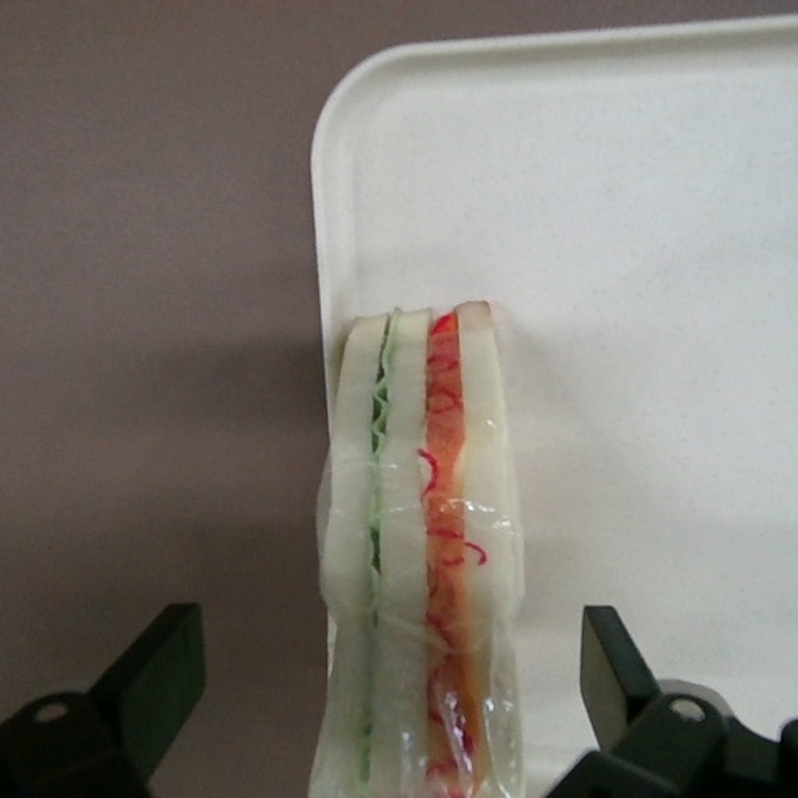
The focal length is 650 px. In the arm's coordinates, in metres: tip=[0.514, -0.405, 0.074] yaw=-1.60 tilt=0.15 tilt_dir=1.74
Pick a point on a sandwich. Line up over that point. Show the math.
Sandwich: pixel (416, 531)
Going straight down, the gripper lands at: (397, 614)
Error right in the picture ~ 0.008 m
Error up in the picture ~ 0.027 m
Picture right, in the arm's axes = (cos(yaw), sin(yaw)) = (cos(-1.60), sin(-1.60)) = (-0.029, -1.000)
Picture up, in the arm's axes = (-sin(yaw), cos(yaw)) = (1.000, -0.029)
Move = error right * picture right + error up * picture up = 0.008 * (-0.029, -1.000) + 0.027 * (1.000, -0.029) = (0.027, -0.009) m
New position = tip + move = (0.514, -0.405) + (0.027, -0.009) = (0.541, -0.414) m
Length of the move = sqrt(0.027**2 + (-0.009)**2) = 0.028 m
Lined up before the move (within 0.02 m)? 0.028 >= 0.02, so no
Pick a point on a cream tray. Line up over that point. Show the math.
Cream tray: pixel (705, 248)
Going straight down, the gripper lands at: (397, 614)
Error right in the picture ~ 0.086 m
Error up in the picture ~ 0.092 m
Picture right, in the arm's axes = (cos(yaw), sin(yaw)) = (cos(-1.60), sin(-1.60)) = (-0.029, -1.000)
Picture up, in the arm's axes = (-sin(yaw), cos(yaw)) = (1.000, -0.029)
Move = error right * picture right + error up * picture up = 0.086 * (-0.029, -1.000) + 0.092 * (1.000, -0.029) = (0.090, -0.089) m
New position = tip + move = (0.514, -0.405) + (0.090, -0.089) = (0.604, -0.494) m
Length of the move = sqrt(0.090**2 + (-0.089)**2) = 0.127 m
Lined up before the move (within 0.02 m)? 0.127 >= 0.02, so no
